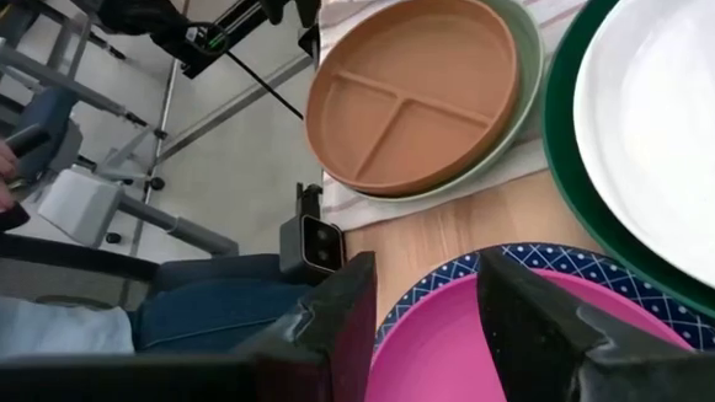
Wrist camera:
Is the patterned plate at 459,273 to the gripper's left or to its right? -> right
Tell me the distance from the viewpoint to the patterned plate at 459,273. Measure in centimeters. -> 25.4 cm
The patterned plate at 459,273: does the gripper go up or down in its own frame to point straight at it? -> down
